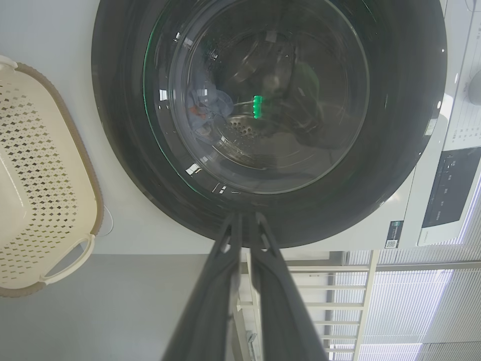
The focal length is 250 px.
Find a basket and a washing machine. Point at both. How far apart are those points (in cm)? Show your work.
Basket: at (17, 203), depth ~ 44.3 cm
Washing machine: at (277, 102), depth ~ 41.8 cm
Gap in the image plane ~ 51.3 cm
Depth gap = 44.3 - 41.8 = 2.5 cm
Distance = sqrt(gap in the image plane**2 + depth gap**2) = sqrt(51.3**2 + 2.5**2) = 51.4 cm
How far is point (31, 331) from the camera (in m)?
0.462
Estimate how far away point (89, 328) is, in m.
0.620
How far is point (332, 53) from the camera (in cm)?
36.7
